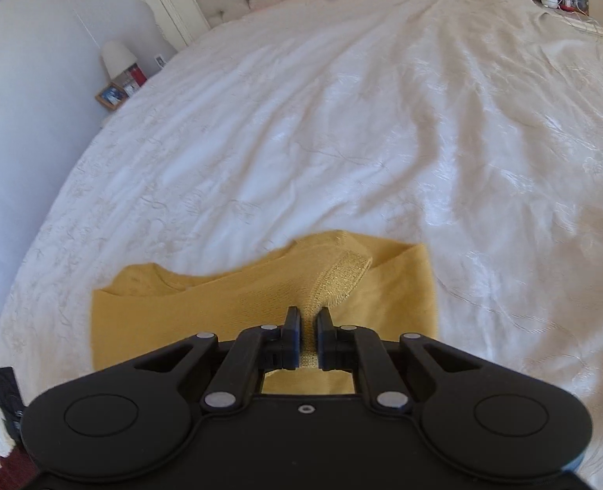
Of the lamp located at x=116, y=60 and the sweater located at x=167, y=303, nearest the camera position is the sweater.
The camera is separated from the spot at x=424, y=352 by 7.6 cm.
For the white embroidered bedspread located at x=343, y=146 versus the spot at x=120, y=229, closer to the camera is the white embroidered bedspread located at x=343, y=146.
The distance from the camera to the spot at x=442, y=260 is 23.5 cm.
